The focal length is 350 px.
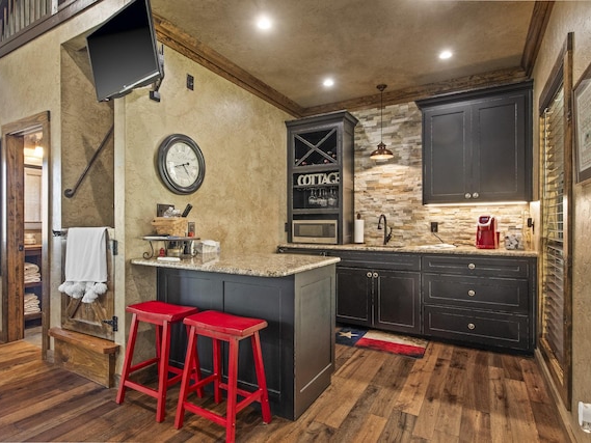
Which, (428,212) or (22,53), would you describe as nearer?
(22,53)

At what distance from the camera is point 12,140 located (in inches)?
134

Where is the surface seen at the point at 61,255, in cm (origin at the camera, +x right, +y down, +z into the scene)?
(-205, 30, 295)

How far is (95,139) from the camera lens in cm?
315

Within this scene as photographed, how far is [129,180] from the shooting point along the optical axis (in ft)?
8.57

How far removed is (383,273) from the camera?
380 cm

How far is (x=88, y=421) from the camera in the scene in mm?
2077

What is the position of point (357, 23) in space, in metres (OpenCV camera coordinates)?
(0.52, -1.68, 2.94)

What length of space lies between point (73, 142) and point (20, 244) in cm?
138

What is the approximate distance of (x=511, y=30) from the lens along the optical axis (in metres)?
3.08

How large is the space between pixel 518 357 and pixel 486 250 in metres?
0.99

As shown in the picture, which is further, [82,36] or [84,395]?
[82,36]

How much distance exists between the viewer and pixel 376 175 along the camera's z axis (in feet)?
15.2

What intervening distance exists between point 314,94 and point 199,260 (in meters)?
2.95

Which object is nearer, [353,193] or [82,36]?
[82,36]

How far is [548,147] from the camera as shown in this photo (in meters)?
2.84

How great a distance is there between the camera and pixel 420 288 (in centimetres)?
363

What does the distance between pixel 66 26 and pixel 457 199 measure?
4.07 metres

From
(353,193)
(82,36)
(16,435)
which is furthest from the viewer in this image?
(353,193)

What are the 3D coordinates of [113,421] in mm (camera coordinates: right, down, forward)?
(-1117, 1230, 2084)

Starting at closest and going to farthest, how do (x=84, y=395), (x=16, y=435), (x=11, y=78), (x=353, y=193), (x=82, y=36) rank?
(x=16, y=435), (x=84, y=395), (x=82, y=36), (x=11, y=78), (x=353, y=193)

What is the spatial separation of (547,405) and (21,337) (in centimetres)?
468

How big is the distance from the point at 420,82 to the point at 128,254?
3.69 m
